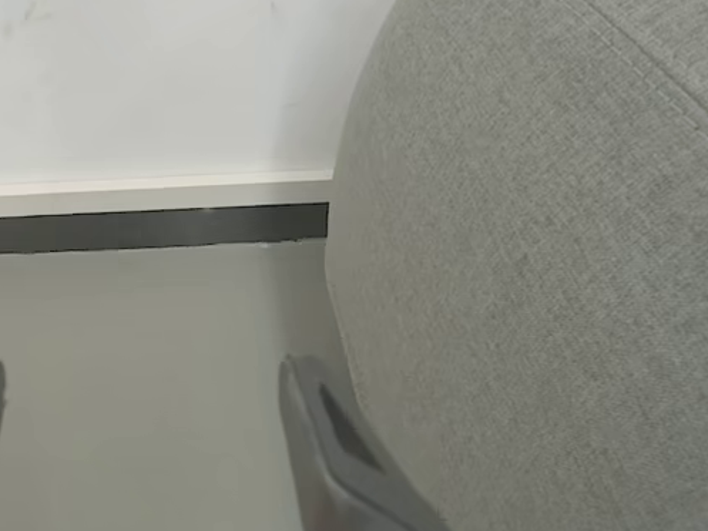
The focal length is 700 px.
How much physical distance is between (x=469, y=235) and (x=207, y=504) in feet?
0.883

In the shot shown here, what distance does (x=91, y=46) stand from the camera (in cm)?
47.2

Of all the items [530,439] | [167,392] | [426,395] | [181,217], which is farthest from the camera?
[181,217]

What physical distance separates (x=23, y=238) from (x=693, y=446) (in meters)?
0.522

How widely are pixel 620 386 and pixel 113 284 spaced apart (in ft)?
1.489

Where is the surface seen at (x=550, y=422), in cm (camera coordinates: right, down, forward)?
(5.4, 4.5, 21.1)

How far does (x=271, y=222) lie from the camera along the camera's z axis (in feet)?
1.940

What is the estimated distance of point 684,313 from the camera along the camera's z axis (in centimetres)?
18.6

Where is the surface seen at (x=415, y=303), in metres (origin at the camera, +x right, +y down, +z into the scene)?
(0.024, 0.016, 0.295)

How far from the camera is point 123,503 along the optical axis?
42.0 centimetres

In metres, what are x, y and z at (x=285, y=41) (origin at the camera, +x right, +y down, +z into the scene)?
(-0.049, -0.156, 0.506)

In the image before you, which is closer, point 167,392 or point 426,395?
point 426,395

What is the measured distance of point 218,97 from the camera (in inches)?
20.43

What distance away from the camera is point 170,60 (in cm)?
49.2

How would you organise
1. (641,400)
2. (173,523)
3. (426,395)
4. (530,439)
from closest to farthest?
1. (641,400)
2. (530,439)
3. (426,395)
4. (173,523)

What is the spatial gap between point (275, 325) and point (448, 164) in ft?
0.975

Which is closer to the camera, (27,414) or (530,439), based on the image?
(530,439)

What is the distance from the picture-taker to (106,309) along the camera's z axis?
1.768 feet

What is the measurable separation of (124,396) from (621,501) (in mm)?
377

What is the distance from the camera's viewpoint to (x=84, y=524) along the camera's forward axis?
15.85 inches

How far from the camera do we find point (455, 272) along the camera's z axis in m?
0.268

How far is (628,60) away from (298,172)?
36.4cm

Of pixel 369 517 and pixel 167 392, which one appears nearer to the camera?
pixel 369 517
